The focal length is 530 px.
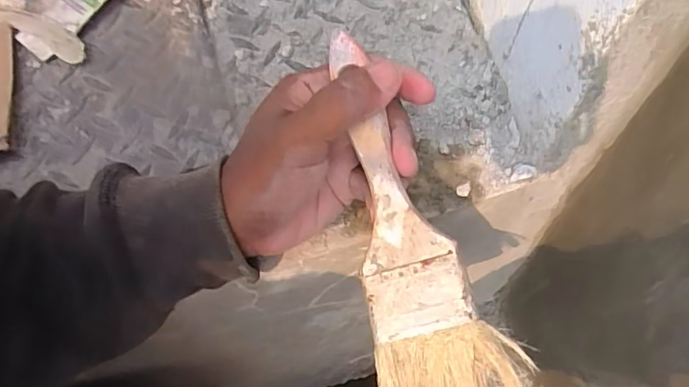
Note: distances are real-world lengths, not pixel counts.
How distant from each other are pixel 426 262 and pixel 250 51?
0.737ft

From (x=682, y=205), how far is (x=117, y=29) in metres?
0.39

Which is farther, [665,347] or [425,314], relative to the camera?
[665,347]

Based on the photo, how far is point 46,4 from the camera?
0.42 m

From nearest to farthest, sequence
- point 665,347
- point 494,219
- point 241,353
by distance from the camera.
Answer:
point 665,347
point 494,219
point 241,353

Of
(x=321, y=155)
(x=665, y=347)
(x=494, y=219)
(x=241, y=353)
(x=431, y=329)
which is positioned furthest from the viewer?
(x=241, y=353)

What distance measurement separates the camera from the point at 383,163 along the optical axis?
9.88 inches

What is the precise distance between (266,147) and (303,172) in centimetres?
2.2

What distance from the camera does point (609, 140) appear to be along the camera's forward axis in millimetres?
296

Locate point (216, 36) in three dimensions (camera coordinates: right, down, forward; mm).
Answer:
(-88, -108, 398)

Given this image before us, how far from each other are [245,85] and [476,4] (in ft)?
0.54

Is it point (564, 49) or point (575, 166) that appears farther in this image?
point (575, 166)

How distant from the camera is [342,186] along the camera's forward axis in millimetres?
295

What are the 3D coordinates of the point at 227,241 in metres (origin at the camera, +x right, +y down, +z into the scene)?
(-0.058, 0.025, 0.273)

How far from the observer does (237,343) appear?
0.45 metres

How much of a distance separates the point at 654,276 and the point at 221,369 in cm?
38.0

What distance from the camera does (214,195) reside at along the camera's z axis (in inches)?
10.61

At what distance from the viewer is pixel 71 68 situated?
396mm

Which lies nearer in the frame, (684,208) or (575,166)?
(684,208)

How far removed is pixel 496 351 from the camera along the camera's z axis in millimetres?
221

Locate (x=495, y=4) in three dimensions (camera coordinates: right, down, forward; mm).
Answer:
(96, -117, 335)

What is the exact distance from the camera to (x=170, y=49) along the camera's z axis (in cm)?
40.0

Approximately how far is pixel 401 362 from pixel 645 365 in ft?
0.64
